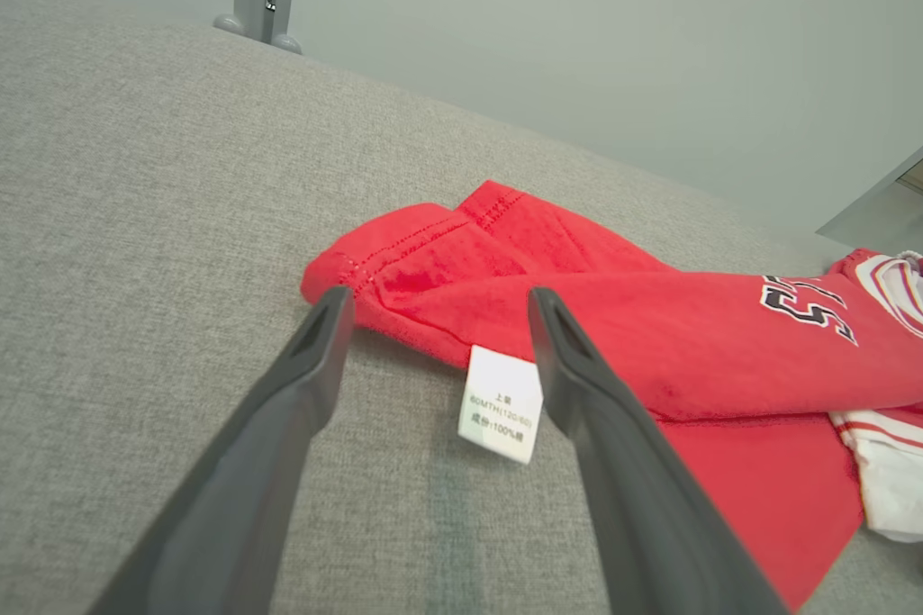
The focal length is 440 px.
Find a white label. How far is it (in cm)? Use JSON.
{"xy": [502, 384], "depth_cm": 13.0}
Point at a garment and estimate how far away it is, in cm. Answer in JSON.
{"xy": [746, 352], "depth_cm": 18.1}
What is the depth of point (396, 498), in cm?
11.6
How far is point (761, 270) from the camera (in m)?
0.289
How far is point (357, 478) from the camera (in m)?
0.116
